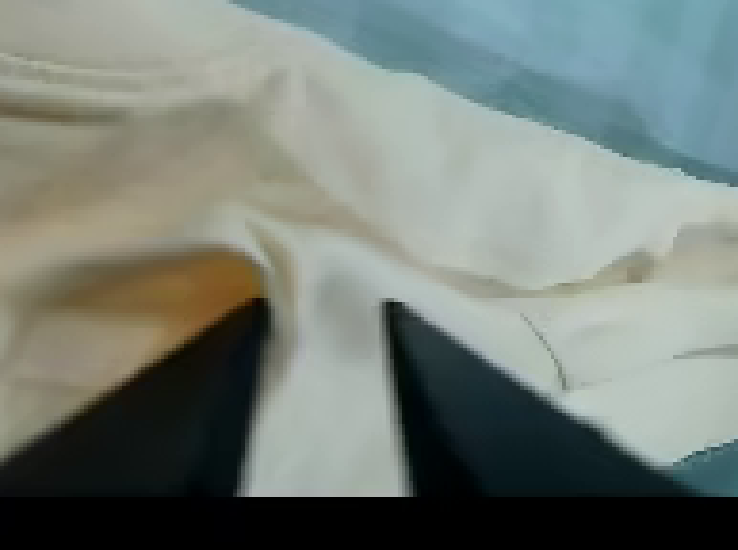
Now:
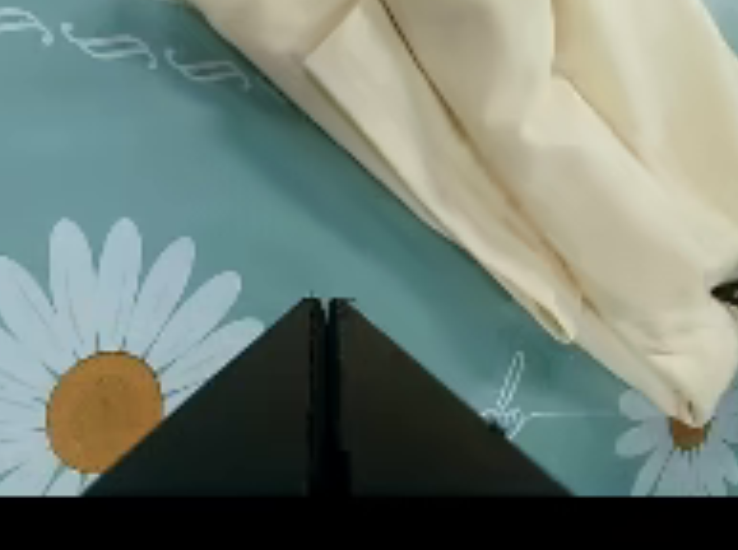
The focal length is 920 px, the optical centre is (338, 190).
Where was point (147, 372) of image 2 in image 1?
out of view
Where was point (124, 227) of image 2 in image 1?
out of view
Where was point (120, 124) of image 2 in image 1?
out of view
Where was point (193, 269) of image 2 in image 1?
out of view
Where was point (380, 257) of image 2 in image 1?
out of view
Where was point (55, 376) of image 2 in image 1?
out of view
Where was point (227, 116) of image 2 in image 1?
out of view
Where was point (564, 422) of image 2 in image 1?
out of view
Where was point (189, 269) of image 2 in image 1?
out of view
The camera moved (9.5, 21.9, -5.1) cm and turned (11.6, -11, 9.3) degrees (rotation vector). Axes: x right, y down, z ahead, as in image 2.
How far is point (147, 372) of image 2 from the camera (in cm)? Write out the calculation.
Same point in image 1: out of view, so can't triangulate
Depth by eye ≈ 29.1 cm
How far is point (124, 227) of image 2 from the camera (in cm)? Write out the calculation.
Same point in image 1: out of view, so can't triangulate
Depth by eye ≈ 28.8 cm
